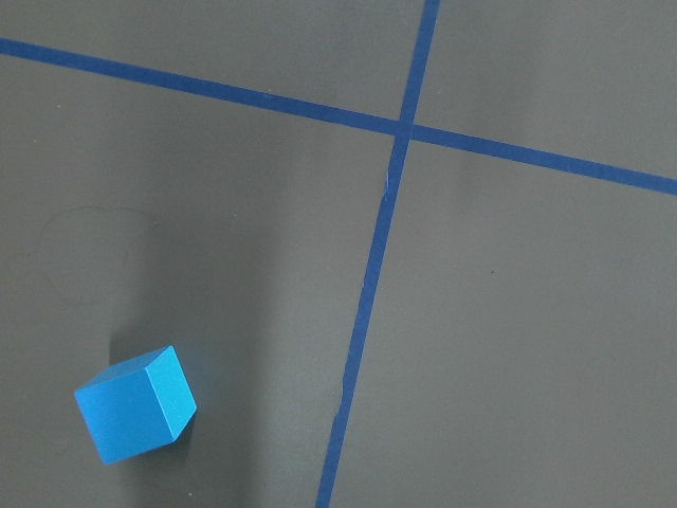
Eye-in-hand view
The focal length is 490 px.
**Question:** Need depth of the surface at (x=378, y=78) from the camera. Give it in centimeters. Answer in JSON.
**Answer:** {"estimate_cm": 32.6}

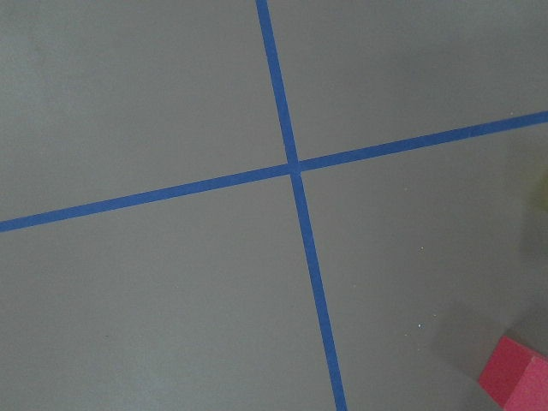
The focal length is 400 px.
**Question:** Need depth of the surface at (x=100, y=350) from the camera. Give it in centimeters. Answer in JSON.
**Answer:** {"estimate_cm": 38.1}

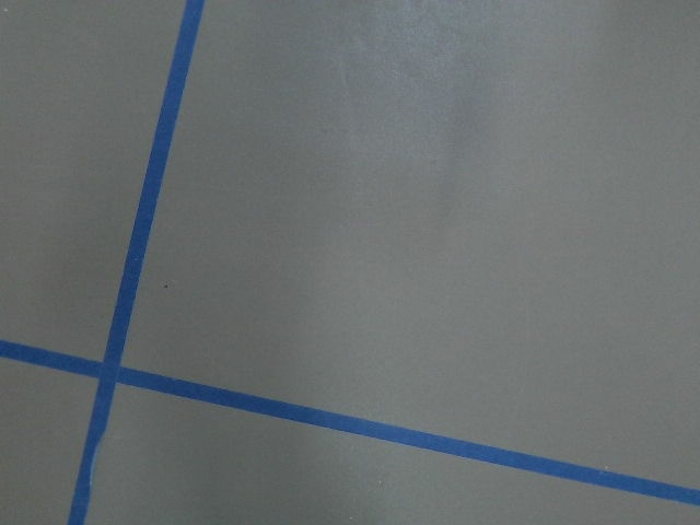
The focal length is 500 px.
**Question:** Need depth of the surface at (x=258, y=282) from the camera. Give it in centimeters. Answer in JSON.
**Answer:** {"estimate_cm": 30.0}

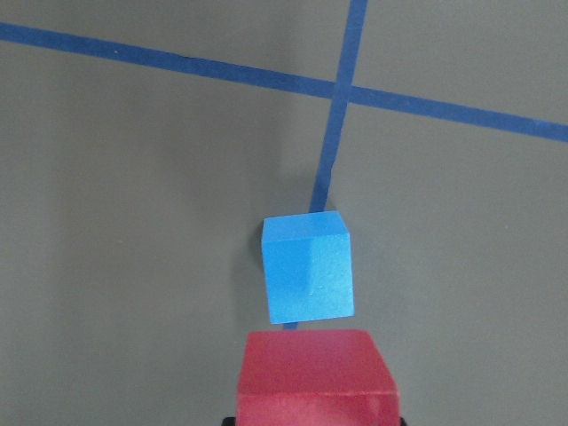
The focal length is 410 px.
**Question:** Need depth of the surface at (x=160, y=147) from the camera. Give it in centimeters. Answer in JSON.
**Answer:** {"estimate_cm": 25.6}

